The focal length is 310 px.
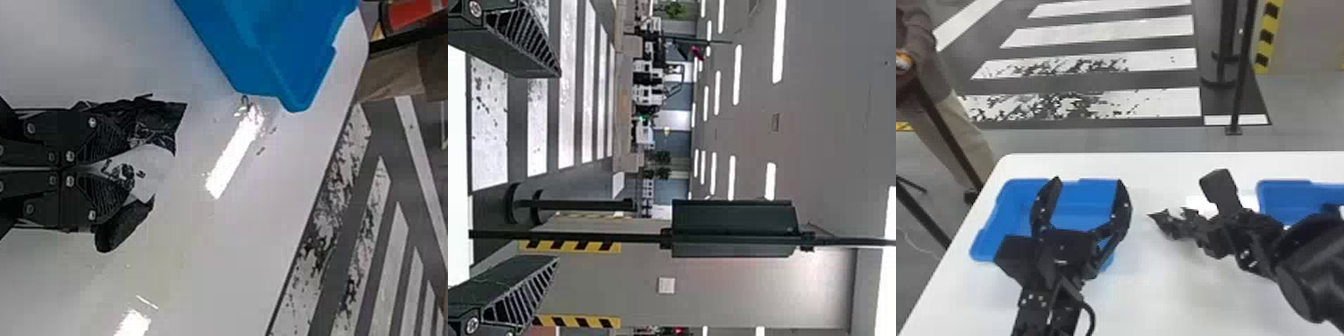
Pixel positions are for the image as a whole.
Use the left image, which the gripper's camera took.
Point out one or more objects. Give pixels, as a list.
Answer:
- black packet (157, 126)

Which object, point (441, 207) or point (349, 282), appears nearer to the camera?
point (349, 282)

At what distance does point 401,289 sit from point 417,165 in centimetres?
173.9

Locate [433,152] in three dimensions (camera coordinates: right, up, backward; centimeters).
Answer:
(336.7, 23.7, -485.4)

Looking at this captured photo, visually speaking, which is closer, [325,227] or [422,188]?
[325,227]

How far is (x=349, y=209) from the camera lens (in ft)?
7.743

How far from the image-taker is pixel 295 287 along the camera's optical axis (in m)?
1.785

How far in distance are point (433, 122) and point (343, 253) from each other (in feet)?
12.630

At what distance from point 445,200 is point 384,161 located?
3.621 metres

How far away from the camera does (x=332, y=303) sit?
6.967 ft

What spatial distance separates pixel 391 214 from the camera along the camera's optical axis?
3.143 m

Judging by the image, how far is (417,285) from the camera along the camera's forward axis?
387.6cm

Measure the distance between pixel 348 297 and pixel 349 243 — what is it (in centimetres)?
41.0

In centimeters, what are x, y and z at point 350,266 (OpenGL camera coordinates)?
(98.6, -77.1, -236.3)

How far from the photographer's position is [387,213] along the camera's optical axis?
119.78 inches

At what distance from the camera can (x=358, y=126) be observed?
100.23 inches

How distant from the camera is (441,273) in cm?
500.2

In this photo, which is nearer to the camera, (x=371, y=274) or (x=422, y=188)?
(x=371, y=274)
